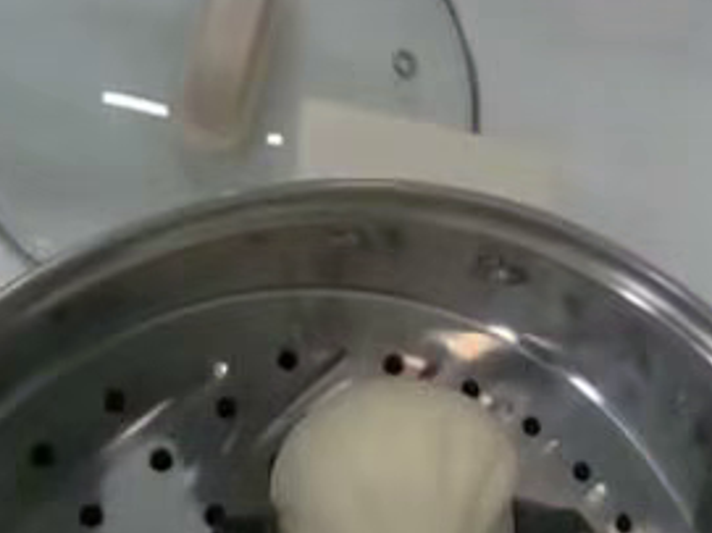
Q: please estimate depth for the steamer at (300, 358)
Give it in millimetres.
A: Roughly 274 millimetres.
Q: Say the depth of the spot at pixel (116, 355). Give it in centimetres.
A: Roughly 25.2 centimetres.
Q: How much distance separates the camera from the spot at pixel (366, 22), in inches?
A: Roughly 19.8 inches.
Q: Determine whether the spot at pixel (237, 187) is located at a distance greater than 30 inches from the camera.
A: Nope.
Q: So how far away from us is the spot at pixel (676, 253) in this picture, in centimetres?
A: Roughly 50.7 centimetres.
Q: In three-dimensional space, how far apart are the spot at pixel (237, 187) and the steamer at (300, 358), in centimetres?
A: Roughly 19.3 centimetres.
